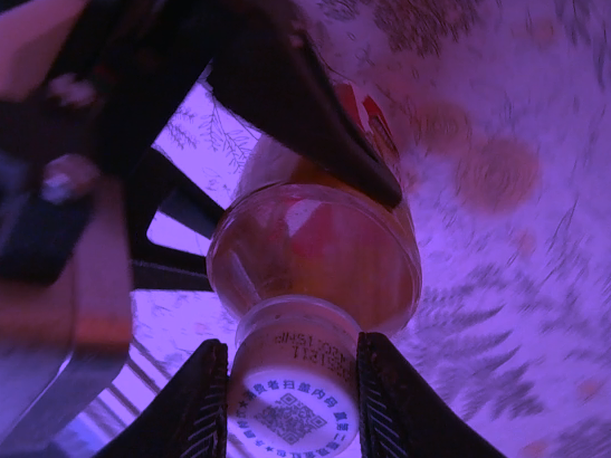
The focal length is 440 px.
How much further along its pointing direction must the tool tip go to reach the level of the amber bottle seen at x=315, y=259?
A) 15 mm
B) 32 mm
B)
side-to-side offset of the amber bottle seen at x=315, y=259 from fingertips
7 mm to the right
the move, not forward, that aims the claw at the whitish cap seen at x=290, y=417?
0 mm to the left, then 2 mm down
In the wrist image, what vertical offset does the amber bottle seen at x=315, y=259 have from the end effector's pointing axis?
5 mm up
